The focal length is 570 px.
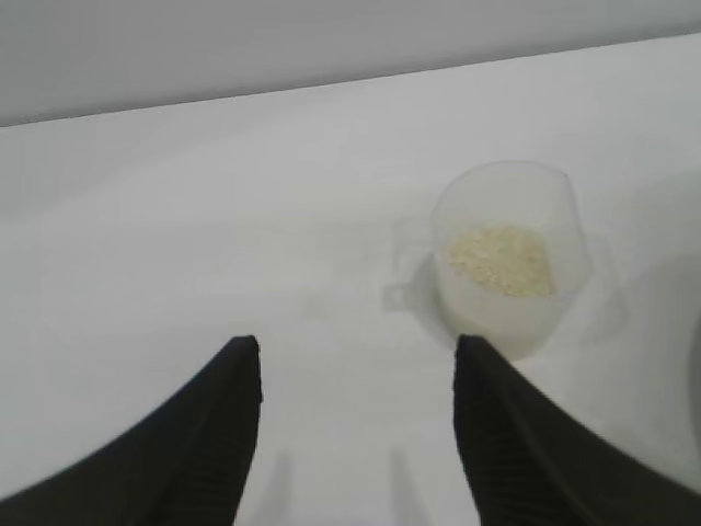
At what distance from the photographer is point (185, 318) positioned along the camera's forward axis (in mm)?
315

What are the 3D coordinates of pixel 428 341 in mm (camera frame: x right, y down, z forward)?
(37, 49, 294)

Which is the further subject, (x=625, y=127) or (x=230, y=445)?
(x=625, y=127)

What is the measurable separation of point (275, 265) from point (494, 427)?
9.69 inches

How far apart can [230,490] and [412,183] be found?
0.900 ft

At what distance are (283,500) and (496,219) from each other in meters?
0.166

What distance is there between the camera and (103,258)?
344 millimetres

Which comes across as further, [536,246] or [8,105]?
[8,105]

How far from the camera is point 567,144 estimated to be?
0.361 metres

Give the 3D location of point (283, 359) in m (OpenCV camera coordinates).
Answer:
(-0.039, 0.058, 0.296)

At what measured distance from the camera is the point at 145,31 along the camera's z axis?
0.378 metres

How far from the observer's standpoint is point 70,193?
1.234 feet

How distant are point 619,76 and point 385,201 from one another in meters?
0.191

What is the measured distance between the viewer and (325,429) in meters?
0.274

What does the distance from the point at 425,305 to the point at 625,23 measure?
261 millimetres

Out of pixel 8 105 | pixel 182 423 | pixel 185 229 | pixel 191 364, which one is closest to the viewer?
pixel 182 423

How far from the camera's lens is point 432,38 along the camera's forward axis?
0.399m

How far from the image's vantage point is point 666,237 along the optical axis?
31.5 centimetres

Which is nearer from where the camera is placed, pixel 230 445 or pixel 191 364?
pixel 230 445

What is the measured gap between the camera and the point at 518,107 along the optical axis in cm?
38.3

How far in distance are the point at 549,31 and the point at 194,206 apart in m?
0.274

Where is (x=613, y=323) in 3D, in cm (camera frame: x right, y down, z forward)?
(13.0, 3.9, 29.0)

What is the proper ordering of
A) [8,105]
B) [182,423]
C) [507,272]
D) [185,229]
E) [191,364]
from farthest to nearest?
[8,105], [185,229], [191,364], [507,272], [182,423]
